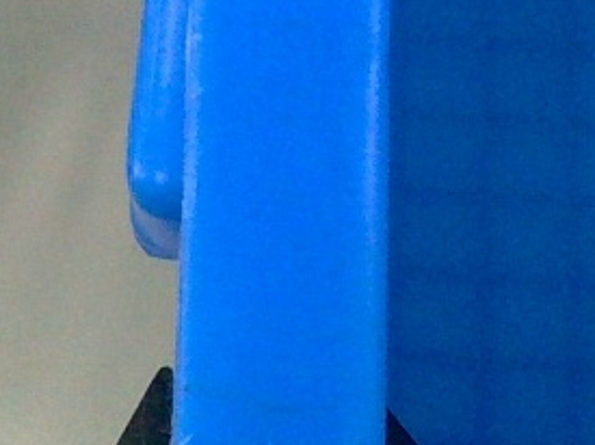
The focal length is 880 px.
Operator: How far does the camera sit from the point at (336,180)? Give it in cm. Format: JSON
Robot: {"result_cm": 6.7}
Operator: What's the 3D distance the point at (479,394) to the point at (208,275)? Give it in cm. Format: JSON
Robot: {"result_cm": 17.0}
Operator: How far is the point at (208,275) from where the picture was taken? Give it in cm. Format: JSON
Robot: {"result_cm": 6.4}
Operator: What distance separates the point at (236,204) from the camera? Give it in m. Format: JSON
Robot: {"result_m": 0.066}
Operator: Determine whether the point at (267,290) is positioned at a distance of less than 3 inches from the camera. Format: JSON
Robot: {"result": true}
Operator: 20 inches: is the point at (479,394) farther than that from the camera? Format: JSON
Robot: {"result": false}
